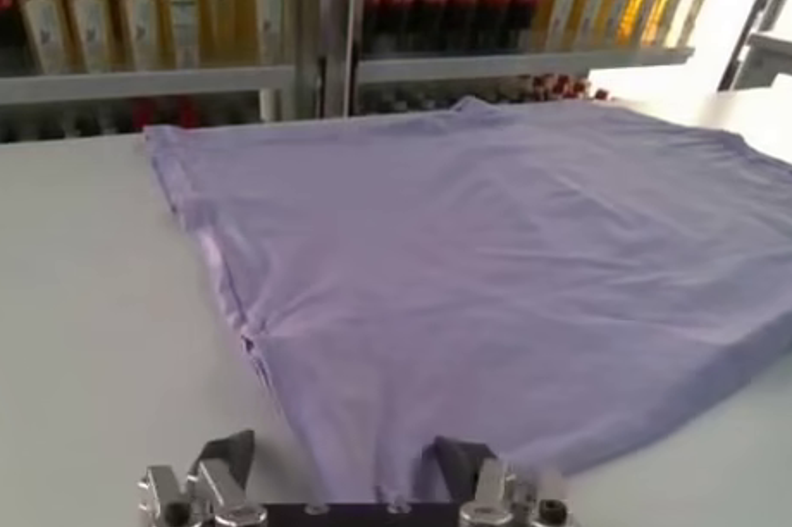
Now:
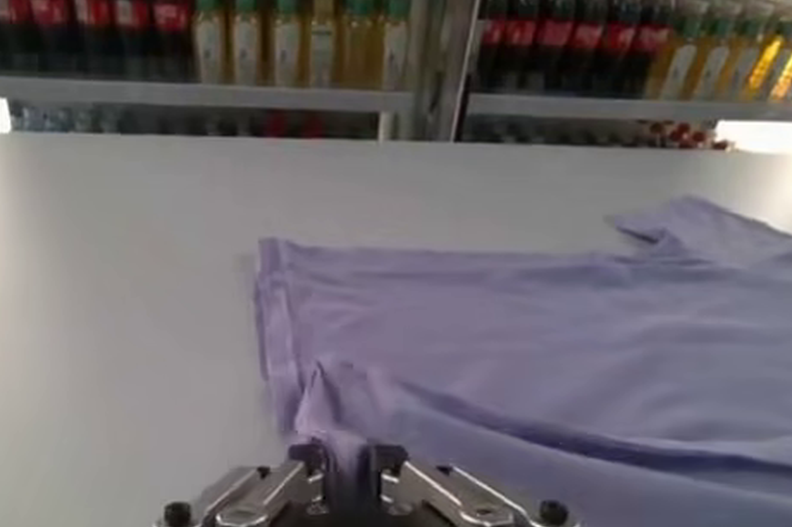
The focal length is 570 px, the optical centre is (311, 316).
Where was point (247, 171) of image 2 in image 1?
[115, 184]
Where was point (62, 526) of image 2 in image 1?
out of view
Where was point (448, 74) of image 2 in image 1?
[331, 41]
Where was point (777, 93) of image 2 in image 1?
[646, 38]
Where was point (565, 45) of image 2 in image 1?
[448, 1]
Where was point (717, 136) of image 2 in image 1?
[592, 86]
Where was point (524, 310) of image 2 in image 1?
[524, 337]
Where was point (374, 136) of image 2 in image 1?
[258, 119]
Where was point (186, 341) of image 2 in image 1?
[57, 490]
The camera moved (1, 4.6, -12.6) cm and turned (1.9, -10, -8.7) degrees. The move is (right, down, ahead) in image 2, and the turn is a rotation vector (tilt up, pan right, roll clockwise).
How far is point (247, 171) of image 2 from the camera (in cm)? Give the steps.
Same point in image 1: (115, 184)
Lens distortion: small
With the camera's turn undone = (115, 184) rotated by (-1.9, 10, 8.7) degrees = (241, 189)
Parallax in y = 189 - 171 = 18 px
Pixels from centre = 189 - 316 = -127 px
Depth = (focal length * move down - pixels from centre * move ahead) / parallax = (570 * 4.6 - (-127) * (-12.6)) / 18 = (2622 - 1600.2) / 18 = 1021.8 / 18 = 56.8 cm
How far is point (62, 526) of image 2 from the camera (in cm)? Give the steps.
Same point in image 1: out of view, so can't triangulate
Depth by eye ≈ 25.0 cm
